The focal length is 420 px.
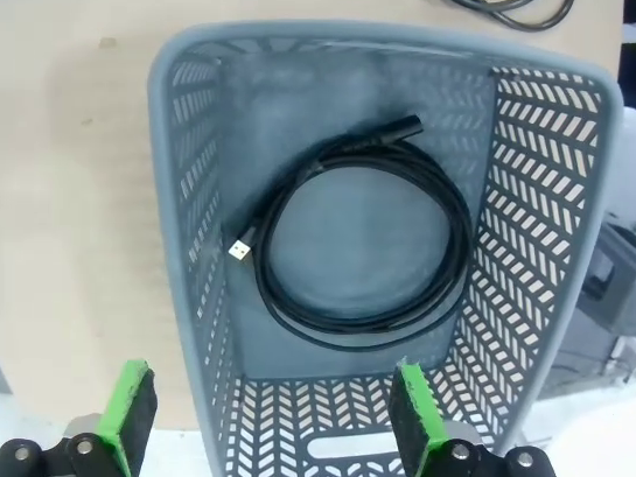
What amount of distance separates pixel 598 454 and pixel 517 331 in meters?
0.51

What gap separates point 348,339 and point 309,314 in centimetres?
4.9

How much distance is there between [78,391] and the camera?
0.37 meters

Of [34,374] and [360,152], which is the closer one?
[360,152]

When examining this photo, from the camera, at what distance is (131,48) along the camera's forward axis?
24.7cm

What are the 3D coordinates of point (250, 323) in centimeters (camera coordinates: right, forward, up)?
(-5.6, 34.5, -7.1)

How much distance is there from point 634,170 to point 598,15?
4.732 feet

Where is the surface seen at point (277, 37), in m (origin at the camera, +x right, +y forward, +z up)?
(-0.016, 0.153, 0.079)

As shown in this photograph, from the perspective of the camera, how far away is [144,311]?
33.5 cm

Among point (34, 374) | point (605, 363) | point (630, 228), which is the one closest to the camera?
point (34, 374)

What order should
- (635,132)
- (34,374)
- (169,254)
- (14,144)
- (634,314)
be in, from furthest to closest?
(635,132) → (634,314) → (34,374) → (14,144) → (169,254)

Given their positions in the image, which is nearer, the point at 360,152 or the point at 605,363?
the point at 360,152

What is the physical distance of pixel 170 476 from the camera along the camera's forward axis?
117.9 centimetres

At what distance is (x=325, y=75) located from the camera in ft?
0.88

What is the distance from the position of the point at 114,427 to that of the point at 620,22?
1.403 ft

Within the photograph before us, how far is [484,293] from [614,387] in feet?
7.14

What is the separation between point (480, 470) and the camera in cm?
8.3

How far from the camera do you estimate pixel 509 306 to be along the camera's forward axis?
0.925 feet

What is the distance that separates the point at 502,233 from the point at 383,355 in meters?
0.16

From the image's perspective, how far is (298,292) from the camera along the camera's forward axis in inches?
13.31

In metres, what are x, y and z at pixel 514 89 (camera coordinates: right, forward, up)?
(0.133, 0.255, 0.103)

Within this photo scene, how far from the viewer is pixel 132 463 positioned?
9.2 cm

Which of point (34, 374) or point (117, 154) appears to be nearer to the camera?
point (117, 154)
